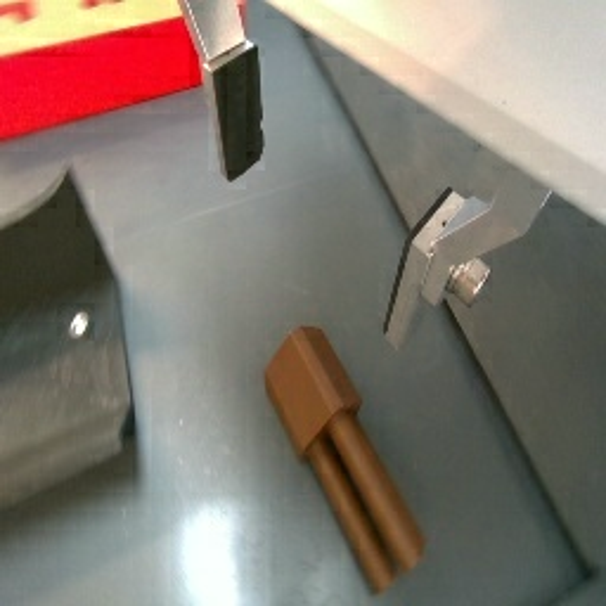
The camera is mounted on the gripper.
the surface at (427, 439) depth estimate: 8.5 inches.
the surface at (422, 465) depth from viewpoint: 8.3 inches.
the surface at (273, 121) depth from viewpoint: 12.9 inches.
more distant of the surface at (121, 79) / the surface at (86, 294): The surface at (121, 79).
